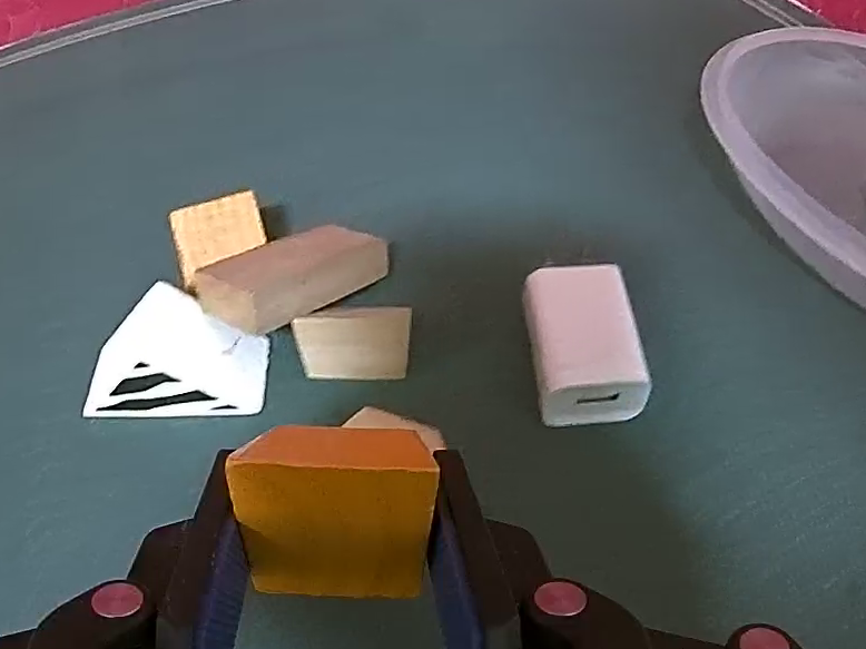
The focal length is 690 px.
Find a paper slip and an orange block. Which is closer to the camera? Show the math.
Paper slip: at (170, 360), depth ≈ 19.1 cm
Orange block: at (331, 505), depth ≈ 9.7 cm
Depths: 9.7 < 19.1
Answer: orange block
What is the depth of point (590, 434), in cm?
18.2
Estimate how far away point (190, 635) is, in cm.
7.5
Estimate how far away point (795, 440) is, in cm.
16.8
